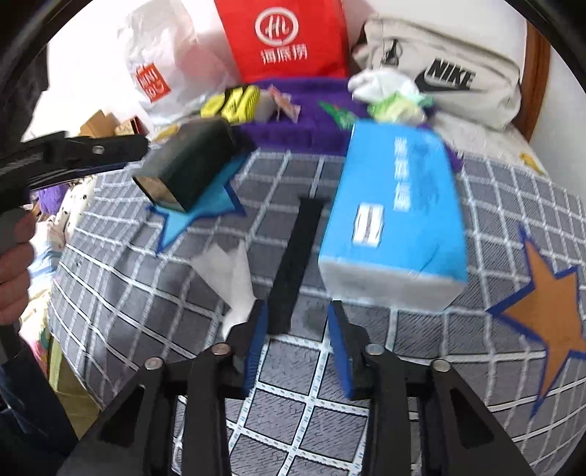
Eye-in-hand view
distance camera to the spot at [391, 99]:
23cm
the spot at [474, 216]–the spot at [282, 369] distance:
22cm
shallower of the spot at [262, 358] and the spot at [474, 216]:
The spot at [262, 358]
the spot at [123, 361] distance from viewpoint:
15cm
